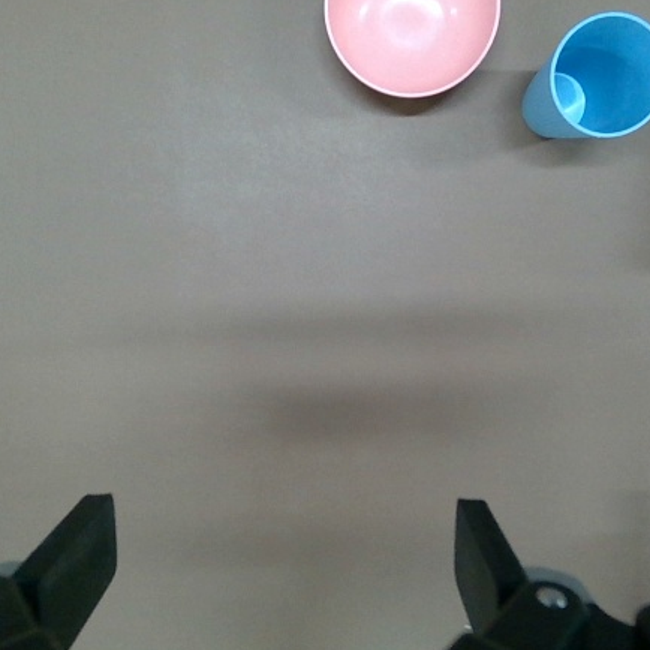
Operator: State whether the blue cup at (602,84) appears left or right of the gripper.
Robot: right
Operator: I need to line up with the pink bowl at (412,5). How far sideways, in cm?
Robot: 8.3cm right
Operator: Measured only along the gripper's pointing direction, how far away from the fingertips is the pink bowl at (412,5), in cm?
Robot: 34.6cm
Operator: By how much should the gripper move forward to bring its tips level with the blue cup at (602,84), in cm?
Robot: 32.5cm
